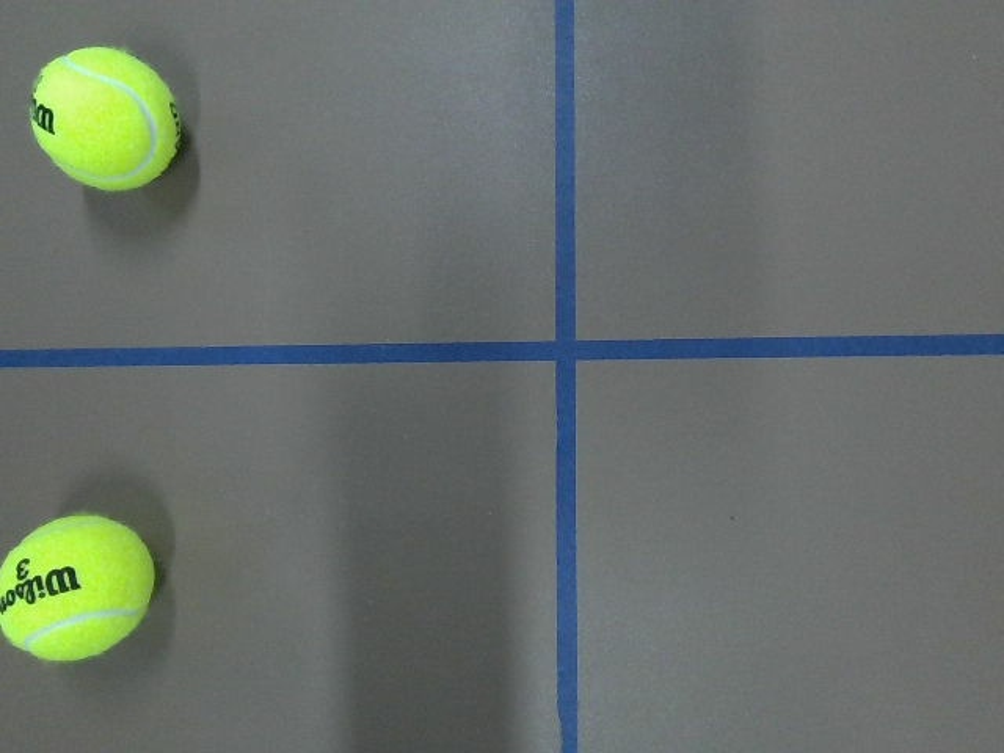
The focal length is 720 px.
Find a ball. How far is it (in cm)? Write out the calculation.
Position in the image: (79, 579)
Edge pixels: (77, 515), (77, 659)
Apparent size = 659 − 515 = 144 px
Real size ≈ 6.7 cm
Depth = focal length × real size / apparent size = 720 × 6.7 / 144 = 33.5 cm
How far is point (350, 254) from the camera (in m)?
0.388
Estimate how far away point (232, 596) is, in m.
0.383
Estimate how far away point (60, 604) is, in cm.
32.6
